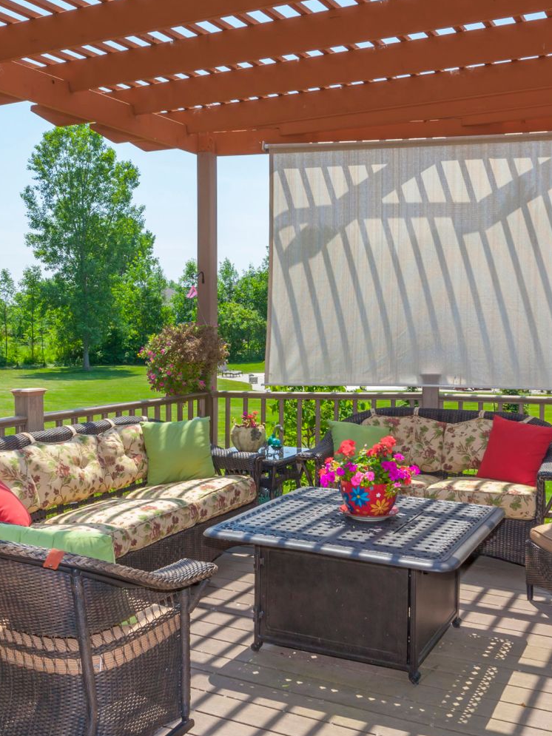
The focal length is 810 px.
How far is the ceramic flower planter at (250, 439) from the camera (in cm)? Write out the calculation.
Edge pixels: (230, 438), (266, 438)
Real size ≈ 26.2 cm
Size in the image = 266 − 230 = 36 px
Depth = focal length × real size ÷ size in the image = 810 × 26.2 ÷ 36 = 589.5 cm
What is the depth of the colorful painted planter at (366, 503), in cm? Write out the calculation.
Edge pixels: (339, 488), (399, 491)
Real size ≈ 28.9 cm
Size in the image = √((399 − 339)² + (491 − 488)²) = 60 px
Depth = focal length × real size ÷ size in the image = 810 × 28.9 ÷ 60 = 390.1 cm
